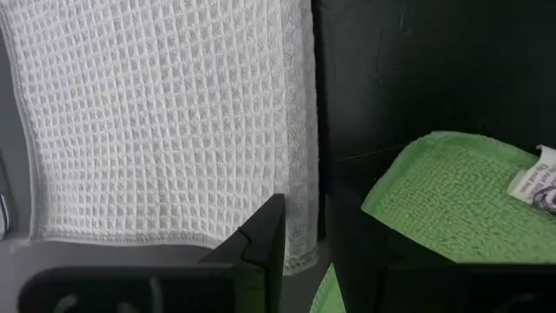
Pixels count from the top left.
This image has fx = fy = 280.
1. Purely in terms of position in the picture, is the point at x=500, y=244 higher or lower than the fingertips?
Lower.
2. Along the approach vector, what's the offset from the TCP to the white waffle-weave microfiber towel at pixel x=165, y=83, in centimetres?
5.0cm.
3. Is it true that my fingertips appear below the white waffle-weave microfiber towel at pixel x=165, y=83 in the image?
Yes.
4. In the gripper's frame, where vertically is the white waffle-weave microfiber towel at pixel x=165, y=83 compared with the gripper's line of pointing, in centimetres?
4.3cm up.
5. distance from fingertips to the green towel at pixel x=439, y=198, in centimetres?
5.0cm.
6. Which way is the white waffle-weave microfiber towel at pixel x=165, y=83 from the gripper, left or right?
Left.
